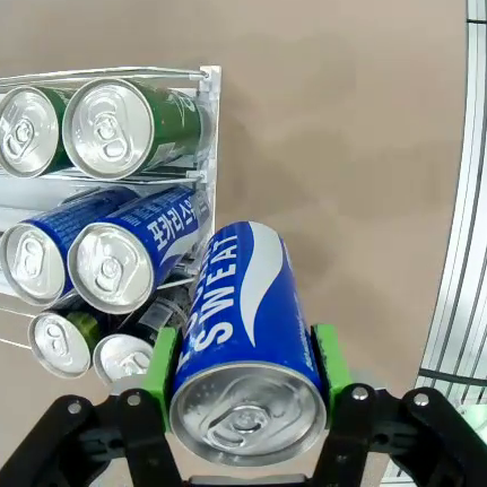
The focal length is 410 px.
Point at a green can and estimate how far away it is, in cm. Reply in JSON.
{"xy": [128, 128], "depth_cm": 19.4}
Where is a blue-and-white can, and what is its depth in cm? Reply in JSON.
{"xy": [128, 252], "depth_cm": 20.9}
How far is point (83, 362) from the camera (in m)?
0.251
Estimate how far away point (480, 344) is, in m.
0.481
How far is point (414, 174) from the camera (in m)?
0.316
